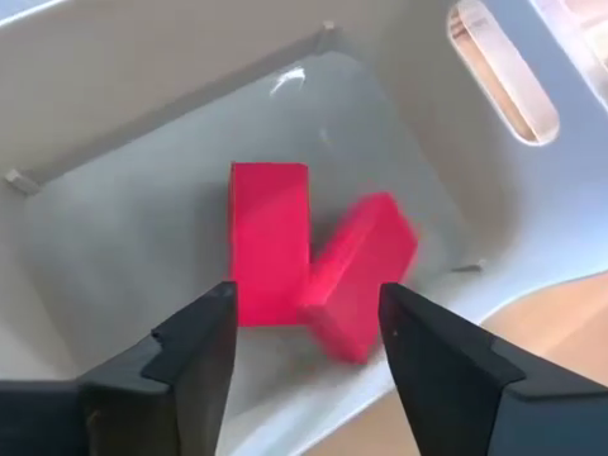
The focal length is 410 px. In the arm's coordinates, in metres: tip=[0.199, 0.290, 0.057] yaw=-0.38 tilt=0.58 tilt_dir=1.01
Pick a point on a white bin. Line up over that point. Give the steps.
White bin: pixel (403, 114)
Spot straight below the gripper: (297, 307)
Error right in the picture: about 0.054 m
Error up in the picture: about 0.089 m
Picture right, in the arm's axes = (cos(yaw), sin(yaw)) = (cos(-0.38), sin(-0.38)) = (0.929, -0.371)
Picture up, in the arm's axes = (-sin(yaw), cos(yaw)) = (0.371, 0.929)
Move = error right * picture right + error up * picture up = 0.054 * (0.929, -0.371) + 0.089 * (0.371, 0.929) = (0.083, 0.063) m
Goal = tip + move = (0.199, 0.290) + (0.083, 0.063) = (0.282, 0.353) m
Length of the move = sqrt(0.083^2 + 0.063^2) = 0.104 m
Lined up to begin with (within 0.02 m)? 0.104 >= 0.02, so no
